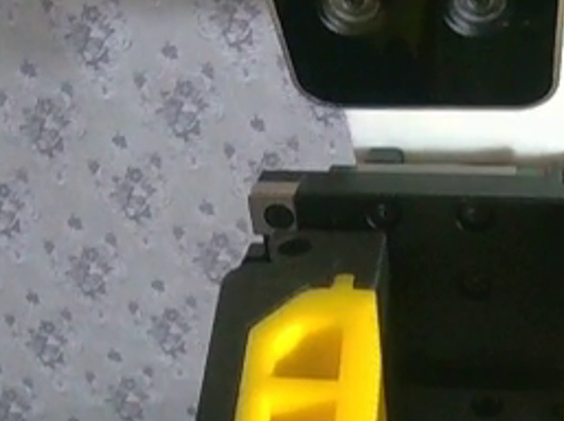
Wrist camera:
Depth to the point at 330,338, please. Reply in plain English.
Roughly 13.7 centimeters from the viewpoint.
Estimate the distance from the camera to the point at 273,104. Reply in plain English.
Approximately 71.2 centimeters.
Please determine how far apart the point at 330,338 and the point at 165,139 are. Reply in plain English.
Estimated: 61.6 centimeters.
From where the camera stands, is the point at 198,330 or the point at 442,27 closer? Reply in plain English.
I'd say the point at 442,27.
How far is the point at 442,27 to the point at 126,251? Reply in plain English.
Best guess: 67.2 centimeters.
